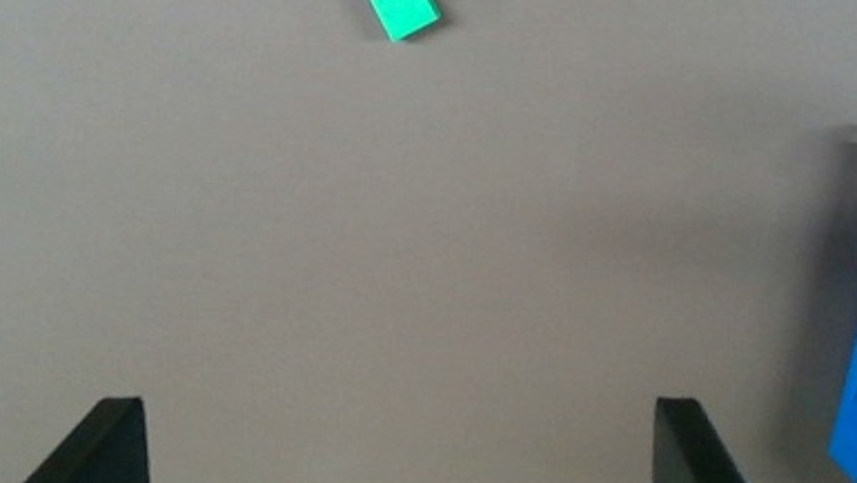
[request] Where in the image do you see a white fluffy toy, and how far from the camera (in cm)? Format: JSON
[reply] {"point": null, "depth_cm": null}
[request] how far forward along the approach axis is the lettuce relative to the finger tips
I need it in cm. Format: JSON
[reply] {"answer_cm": null}
